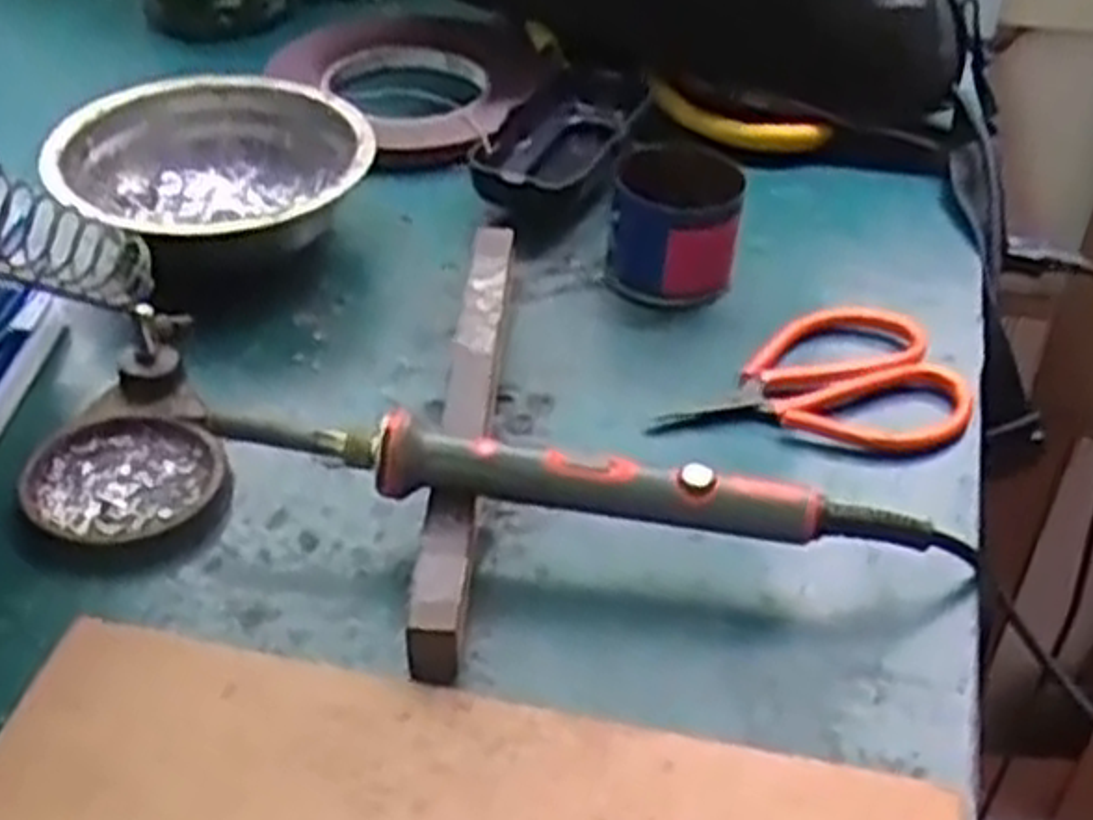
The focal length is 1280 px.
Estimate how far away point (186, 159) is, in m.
0.51
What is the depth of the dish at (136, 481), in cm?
43.2
